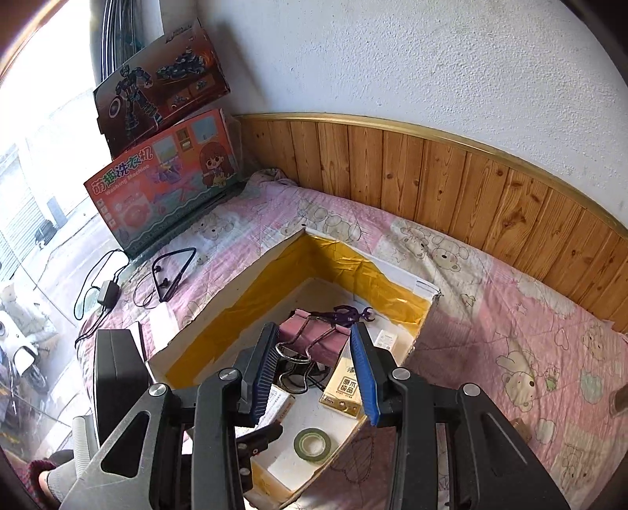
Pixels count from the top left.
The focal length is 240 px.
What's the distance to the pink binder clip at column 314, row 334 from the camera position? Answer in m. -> 0.120
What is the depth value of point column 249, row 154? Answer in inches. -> 29.5
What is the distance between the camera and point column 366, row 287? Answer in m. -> 0.361
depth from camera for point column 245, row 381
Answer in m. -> 0.071
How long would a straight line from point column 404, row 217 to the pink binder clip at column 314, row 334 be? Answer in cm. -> 51.1
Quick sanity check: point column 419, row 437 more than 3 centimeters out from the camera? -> yes
